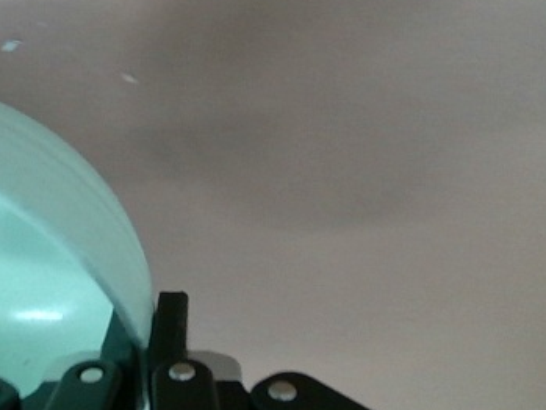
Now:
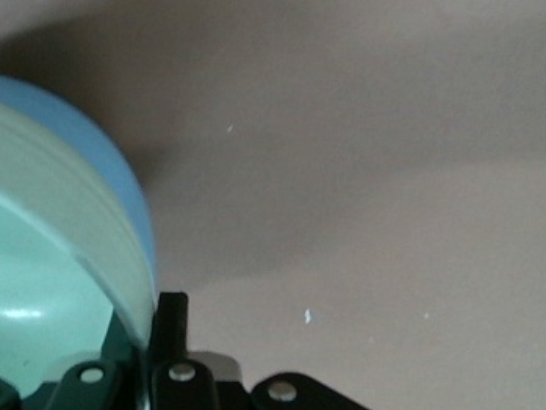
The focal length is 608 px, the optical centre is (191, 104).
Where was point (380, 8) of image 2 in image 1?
[121, 148]
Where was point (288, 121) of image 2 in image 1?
hidden
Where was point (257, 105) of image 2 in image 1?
hidden
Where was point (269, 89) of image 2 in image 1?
hidden
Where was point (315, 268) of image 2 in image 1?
hidden
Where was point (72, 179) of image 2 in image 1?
moved
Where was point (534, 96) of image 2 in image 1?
[230, 209]
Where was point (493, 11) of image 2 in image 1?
[190, 154]
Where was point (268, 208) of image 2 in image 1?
hidden
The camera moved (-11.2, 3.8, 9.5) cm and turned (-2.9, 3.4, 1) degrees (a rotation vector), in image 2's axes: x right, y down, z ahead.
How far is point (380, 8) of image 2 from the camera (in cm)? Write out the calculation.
Same point in image 1: (121, 148)
Lens distortion: small
With the camera's turn undone = (121, 148) rotated by (2.9, -3.4, -1) degrees = (85, 119)
Shift in x = 85 - 380 = -295 px
Pixels from centre = 85 - 191 = -106 px
Depth = (focal length * move right - pixels from centre * move ahead) / shift = (608 * (-11.2) - (-106) * 9.5) / (-295) = (-6809.6 - (-1007)) / (-295) = -5802.6 / (-295) = 19.7 cm
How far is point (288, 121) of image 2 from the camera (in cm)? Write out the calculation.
Same point in image 1: hidden, so can't triangulate
Depth by eye ≈ 22.0 cm
